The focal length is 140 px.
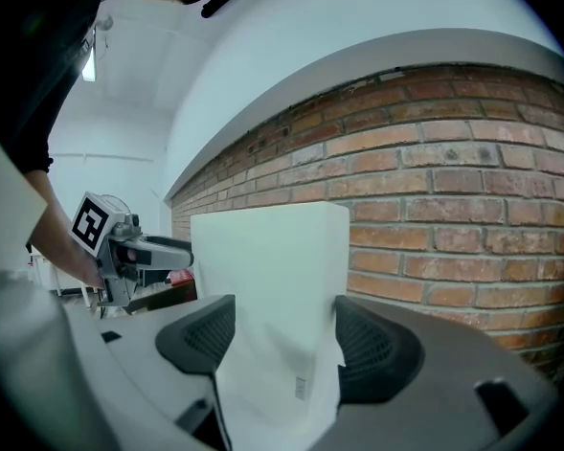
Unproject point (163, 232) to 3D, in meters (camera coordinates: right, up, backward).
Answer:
(-2.030, -0.108, -2.066)

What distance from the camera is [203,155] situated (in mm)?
711

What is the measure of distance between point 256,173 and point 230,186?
217 mm

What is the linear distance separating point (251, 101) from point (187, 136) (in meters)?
0.894

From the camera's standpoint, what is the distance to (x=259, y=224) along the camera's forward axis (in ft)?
0.331

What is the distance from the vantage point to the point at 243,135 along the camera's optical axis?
629 mm

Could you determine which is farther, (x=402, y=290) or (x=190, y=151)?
(x=190, y=151)

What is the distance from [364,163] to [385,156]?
0.171 ft

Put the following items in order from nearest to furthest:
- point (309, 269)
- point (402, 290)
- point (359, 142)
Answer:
point (309, 269) → point (402, 290) → point (359, 142)

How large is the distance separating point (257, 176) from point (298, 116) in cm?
27.4

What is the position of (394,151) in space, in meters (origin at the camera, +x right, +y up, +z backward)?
(0.254, 0.168, -0.257)

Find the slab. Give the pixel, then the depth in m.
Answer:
[270, 291], 0.096 m

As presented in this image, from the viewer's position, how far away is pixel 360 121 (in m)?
0.299

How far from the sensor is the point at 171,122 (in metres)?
1.976

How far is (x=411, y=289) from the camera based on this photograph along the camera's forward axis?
238 millimetres

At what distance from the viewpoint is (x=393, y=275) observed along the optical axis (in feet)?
0.878

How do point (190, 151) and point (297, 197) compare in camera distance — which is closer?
point (297, 197)

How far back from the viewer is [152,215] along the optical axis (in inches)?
77.76
